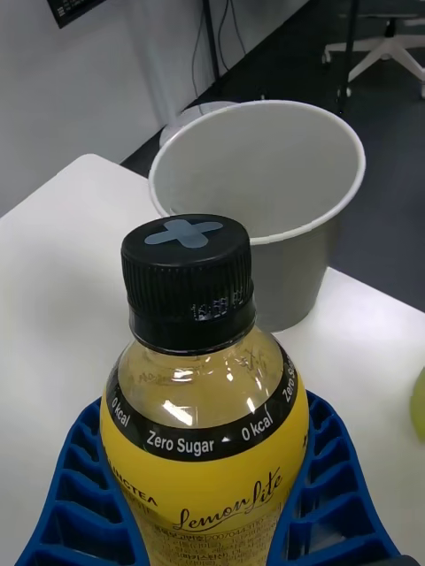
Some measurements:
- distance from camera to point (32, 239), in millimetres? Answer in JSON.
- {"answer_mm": 680}
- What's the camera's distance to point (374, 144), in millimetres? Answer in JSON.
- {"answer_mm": 1667}
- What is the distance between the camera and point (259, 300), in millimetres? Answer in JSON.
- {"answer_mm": 390}
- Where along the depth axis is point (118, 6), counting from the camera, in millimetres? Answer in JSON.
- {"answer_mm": 1536}
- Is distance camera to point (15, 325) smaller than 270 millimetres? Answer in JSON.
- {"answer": false}
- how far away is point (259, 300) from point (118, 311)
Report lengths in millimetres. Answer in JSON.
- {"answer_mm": 257}
